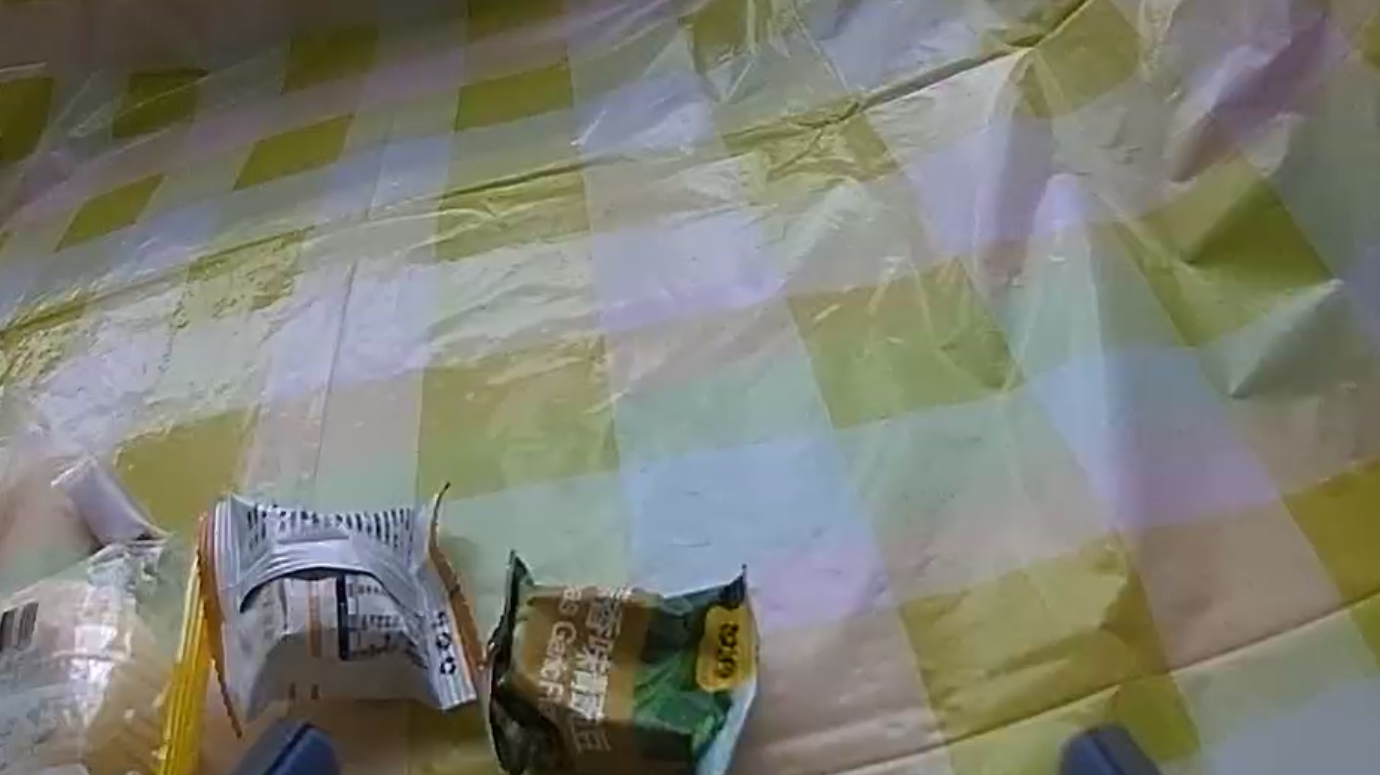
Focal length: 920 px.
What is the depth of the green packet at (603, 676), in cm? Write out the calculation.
True size ≈ 5.3 cm
Edge pixels: (486, 666), (752, 689)
Size in the image = √((752 − 486)² + (689 − 666)²) = 267 px
Depth = focal length × true size ÷ size in the image = 920 × 5.3 ÷ 267 = 18.3 cm
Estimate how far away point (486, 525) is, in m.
0.227
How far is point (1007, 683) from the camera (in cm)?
18.4
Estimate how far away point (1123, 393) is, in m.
0.231
